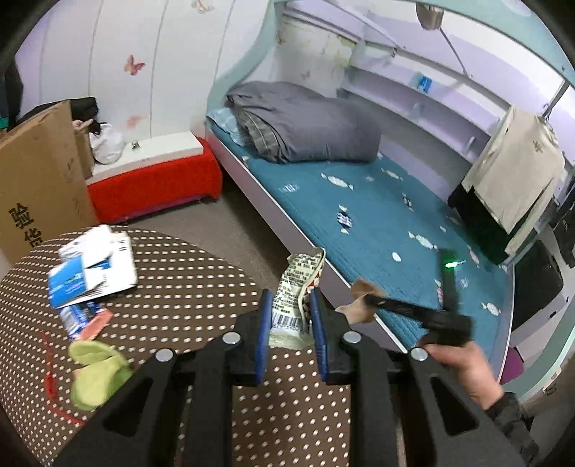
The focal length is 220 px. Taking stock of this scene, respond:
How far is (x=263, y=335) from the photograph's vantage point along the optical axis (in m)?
0.08

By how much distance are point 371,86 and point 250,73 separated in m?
0.97

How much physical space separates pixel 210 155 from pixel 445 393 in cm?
130.2

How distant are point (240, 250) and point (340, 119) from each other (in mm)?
905

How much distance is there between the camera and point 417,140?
130.9cm

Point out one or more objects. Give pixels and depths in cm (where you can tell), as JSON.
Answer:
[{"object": "printed wrapper", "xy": [298, 283], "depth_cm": 12.9}, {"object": "blue-and-white packet", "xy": [93, 269]}, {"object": "desk", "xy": [187, 294], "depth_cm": 21.0}]

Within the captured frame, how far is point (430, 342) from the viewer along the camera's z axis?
202 mm

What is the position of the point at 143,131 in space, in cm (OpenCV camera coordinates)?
(-89.0, -66.8, 101.8)

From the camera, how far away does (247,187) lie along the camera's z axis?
40.02 inches

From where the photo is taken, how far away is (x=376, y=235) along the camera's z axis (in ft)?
2.68

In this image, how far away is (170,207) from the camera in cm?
124.6

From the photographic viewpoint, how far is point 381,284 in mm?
644

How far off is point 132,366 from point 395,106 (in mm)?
1888

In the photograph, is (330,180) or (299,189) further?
(330,180)

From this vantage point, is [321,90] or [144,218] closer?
[144,218]

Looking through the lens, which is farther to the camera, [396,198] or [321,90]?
[321,90]

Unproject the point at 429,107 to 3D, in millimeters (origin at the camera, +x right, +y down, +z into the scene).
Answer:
(983, -927, 1098)

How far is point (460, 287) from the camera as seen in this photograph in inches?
28.33
